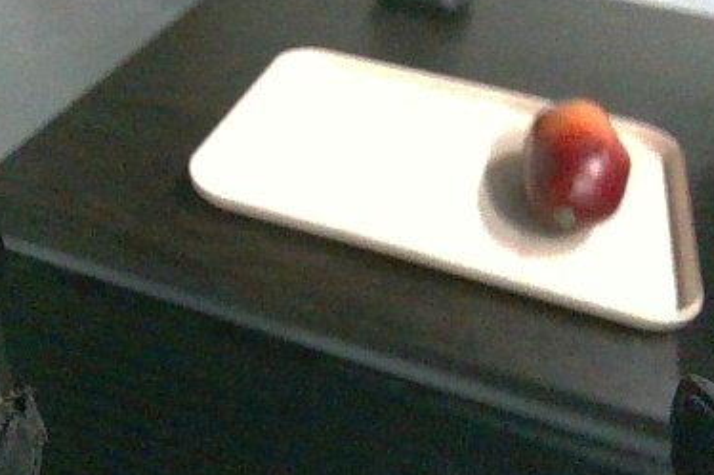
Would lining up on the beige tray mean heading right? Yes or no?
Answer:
yes
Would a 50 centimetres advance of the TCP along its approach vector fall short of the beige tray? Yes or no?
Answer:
no
